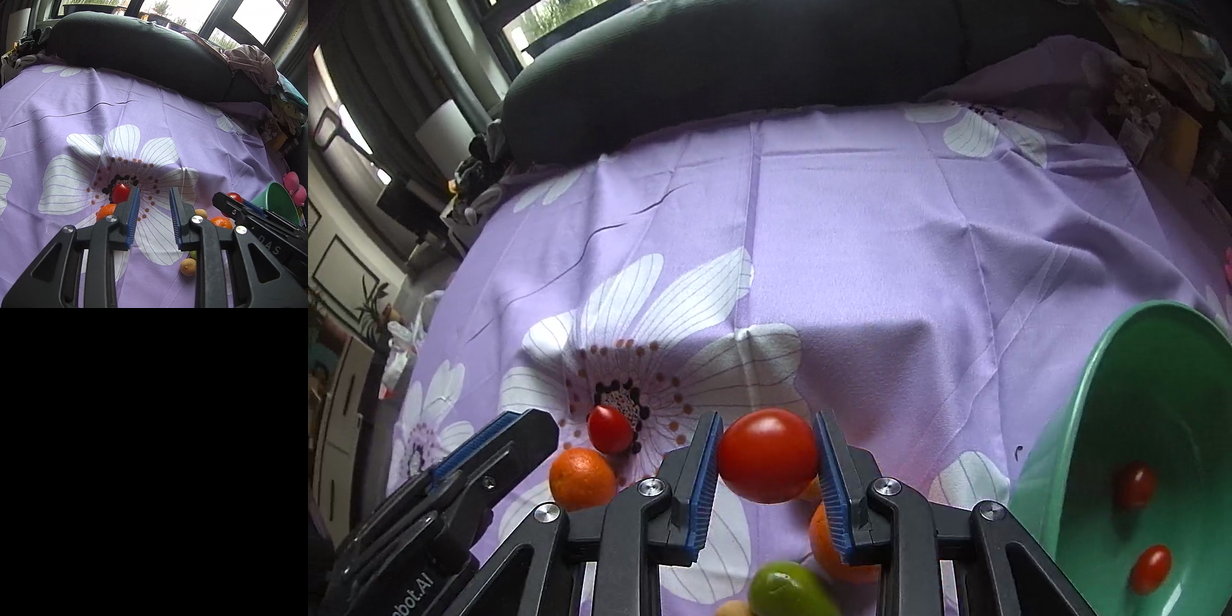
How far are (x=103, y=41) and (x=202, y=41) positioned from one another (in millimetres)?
370

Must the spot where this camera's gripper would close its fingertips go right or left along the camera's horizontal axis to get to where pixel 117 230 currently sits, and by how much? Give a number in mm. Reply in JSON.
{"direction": "left", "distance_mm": 23}

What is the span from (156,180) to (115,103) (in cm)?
19.8

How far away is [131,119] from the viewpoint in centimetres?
28.2

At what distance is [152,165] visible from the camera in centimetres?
21.0

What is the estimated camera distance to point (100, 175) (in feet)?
0.609

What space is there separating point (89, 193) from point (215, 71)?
0.564 metres

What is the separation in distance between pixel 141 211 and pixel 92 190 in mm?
74

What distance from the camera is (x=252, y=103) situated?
1.577ft

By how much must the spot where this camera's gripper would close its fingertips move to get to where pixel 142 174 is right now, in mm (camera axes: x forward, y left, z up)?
(75, 19, 7)

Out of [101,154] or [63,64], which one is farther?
[63,64]

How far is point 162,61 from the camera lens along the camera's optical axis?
1.376ft

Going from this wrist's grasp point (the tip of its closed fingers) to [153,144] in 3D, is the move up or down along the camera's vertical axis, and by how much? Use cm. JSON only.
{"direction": "up", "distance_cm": 5.2}

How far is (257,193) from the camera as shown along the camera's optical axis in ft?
0.988

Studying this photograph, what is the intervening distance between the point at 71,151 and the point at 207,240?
0.610 ft

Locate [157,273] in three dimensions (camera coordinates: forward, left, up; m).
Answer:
(0.142, -0.004, -0.154)

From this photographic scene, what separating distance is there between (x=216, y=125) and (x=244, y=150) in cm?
11.5

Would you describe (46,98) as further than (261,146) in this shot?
No

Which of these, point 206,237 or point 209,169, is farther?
point 209,169

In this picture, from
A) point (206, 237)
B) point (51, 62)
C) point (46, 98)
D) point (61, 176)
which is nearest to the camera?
point (206, 237)

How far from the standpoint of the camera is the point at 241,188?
29.2 cm

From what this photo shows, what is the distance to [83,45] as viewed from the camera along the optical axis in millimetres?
349

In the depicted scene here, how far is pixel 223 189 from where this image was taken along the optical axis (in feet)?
0.784

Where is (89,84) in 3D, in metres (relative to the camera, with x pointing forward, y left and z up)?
(0.311, 0.162, 0.174)

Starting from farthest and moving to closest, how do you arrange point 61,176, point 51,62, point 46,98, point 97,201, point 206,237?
point 51,62, point 46,98, point 97,201, point 61,176, point 206,237

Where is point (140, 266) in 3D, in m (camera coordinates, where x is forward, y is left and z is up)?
(0.142, 0.018, -0.142)

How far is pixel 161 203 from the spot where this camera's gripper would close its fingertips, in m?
0.087
